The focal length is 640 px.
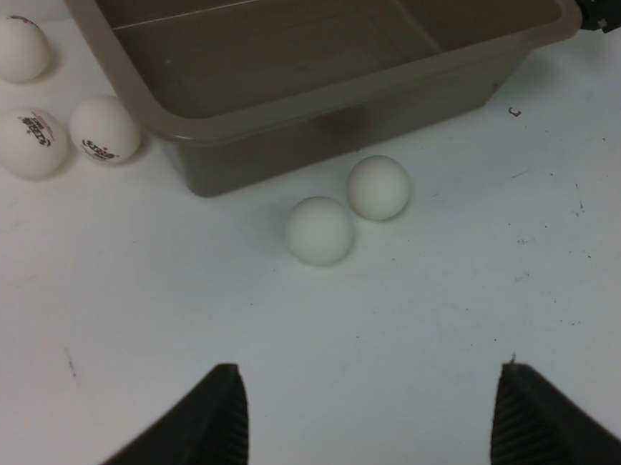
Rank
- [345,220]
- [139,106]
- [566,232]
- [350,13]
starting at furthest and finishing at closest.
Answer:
[350,13]
[566,232]
[345,220]
[139,106]

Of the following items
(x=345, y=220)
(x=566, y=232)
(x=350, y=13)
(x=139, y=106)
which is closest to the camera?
(x=139, y=106)

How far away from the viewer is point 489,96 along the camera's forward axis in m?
0.492

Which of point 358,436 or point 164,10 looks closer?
point 358,436

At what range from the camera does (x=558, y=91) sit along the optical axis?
551mm

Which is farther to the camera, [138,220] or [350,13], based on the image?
[350,13]

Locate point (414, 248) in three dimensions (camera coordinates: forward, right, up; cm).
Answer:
(41.8, 6.8, -1.0)

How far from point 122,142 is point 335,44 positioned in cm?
21.6

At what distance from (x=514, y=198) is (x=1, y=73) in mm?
352

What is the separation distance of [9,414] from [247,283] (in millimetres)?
135

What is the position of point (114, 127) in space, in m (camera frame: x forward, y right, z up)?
(0.386, -0.112, 0.061)

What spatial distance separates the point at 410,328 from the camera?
0.378 m

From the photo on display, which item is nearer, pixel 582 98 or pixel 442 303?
pixel 442 303

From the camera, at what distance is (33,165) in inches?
14.93

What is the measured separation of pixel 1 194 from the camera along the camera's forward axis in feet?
1.280

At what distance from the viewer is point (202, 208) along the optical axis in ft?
1.337

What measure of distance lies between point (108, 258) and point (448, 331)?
7.90 inches

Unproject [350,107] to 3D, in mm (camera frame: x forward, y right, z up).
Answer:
(374, 23, 72)

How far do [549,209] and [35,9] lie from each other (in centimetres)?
39.0

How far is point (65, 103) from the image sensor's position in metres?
0.441

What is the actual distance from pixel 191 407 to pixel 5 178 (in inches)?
13.61

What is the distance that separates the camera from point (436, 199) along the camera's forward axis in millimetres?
448

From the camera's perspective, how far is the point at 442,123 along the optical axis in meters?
0.496
